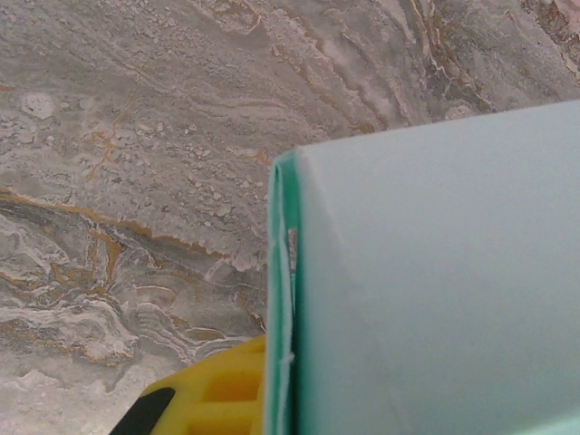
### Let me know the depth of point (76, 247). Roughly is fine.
about 141 mm

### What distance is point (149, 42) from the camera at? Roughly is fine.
about 153 mm

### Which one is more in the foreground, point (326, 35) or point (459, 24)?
point (326, 35)

